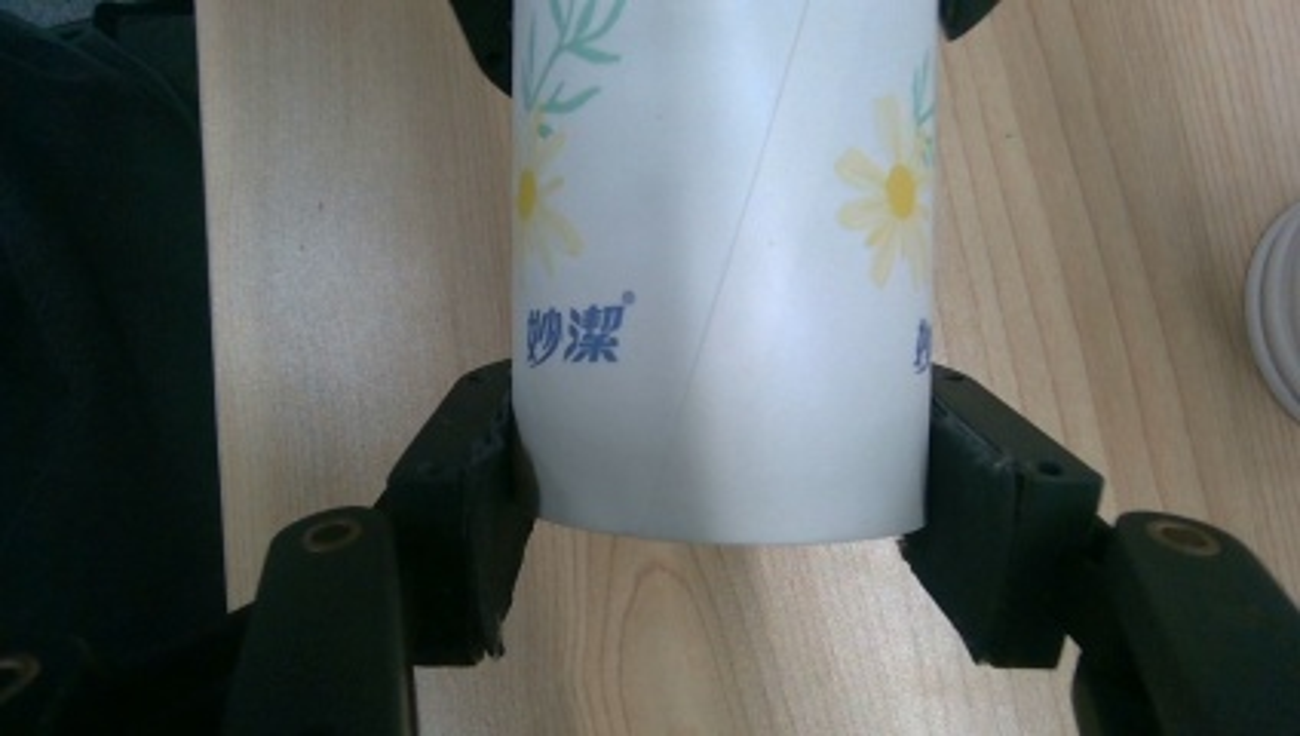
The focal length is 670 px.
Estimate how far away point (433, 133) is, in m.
0.170
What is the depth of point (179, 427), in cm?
20.5
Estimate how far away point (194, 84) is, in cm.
25.8
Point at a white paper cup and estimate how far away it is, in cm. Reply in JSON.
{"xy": [725, 203], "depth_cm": 5.9}
